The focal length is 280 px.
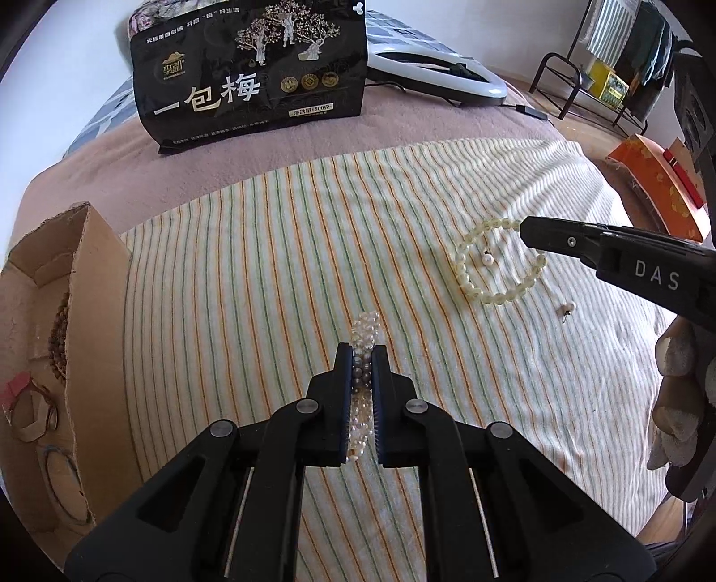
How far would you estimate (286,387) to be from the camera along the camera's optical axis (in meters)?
0.139

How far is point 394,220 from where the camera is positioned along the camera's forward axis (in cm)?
19.3

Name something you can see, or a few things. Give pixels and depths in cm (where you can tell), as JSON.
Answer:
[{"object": "black snack bag", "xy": [251, 67], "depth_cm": 18.8}, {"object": "small pearl earring", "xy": [487, 258], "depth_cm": 18.4}, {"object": "brown bead strand", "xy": [61, 344]}, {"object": "striped towel", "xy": [291, 268], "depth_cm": 17.2}, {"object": "pearl bracelet", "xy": [365, 329]}, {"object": "cardboard box", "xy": [85, 278]}]

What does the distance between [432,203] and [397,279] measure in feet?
0.245

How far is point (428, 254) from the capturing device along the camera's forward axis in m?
0.184

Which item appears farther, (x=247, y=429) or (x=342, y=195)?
(x=342, y=195)

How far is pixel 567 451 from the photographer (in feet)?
0.411

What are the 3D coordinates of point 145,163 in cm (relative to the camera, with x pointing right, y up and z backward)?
(-24.2, 13.5, -22.0)

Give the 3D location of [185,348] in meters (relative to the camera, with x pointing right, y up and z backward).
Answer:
(-0.107, -0.041, -0.143)

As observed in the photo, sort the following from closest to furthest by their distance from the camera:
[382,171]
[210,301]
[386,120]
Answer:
[210,301] → [382,171] → [386,120]

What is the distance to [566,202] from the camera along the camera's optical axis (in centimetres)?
22.8

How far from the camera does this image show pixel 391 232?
189 millimetres

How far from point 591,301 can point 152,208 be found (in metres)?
0.400

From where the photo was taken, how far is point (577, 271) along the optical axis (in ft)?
0.625

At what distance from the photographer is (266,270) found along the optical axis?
17.0 centimetres

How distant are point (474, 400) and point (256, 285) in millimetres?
150

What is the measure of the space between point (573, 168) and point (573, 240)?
264 mm

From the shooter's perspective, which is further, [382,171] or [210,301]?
[382,171]
